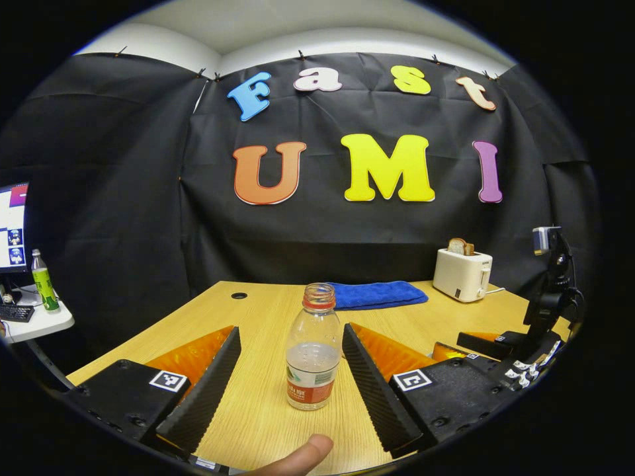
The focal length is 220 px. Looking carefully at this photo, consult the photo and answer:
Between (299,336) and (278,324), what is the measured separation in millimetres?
319

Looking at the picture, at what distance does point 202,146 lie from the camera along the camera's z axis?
28.55 inches

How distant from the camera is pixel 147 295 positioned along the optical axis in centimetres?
56.4

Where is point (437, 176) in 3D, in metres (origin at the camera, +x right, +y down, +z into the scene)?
(0.449, -0.259, 0.664)

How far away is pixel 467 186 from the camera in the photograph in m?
0.640

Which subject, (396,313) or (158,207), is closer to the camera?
(396,313)

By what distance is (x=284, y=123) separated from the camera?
726 mm

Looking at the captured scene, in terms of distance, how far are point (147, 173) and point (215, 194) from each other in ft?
0.992

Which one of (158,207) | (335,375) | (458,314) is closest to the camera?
(335,375)

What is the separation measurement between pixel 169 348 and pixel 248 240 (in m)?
0.517

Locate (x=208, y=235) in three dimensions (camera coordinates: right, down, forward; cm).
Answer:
(-43.8, -1.6, 76.9)

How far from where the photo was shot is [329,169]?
2.298 feet

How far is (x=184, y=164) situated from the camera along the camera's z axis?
2.351 ft

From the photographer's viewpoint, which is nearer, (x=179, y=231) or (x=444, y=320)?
(x=444, y=320)

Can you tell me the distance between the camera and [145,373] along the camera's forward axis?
5.2 centimetres

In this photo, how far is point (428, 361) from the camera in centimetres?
8.8

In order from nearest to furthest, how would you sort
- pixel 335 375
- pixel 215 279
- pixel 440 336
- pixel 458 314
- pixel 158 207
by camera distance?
pixel 335 375 → pixel 440 336 → pixel 458 314 → pixel 158 207 → pixel 215 279

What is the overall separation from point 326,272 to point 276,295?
19.8 centimetres

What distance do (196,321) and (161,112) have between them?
933 millimetres

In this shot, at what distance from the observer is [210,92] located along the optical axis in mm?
719

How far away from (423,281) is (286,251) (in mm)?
534

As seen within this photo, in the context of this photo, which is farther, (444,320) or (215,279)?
(215,279)

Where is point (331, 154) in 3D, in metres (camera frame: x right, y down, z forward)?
(0.056, -0.335, 0.695)
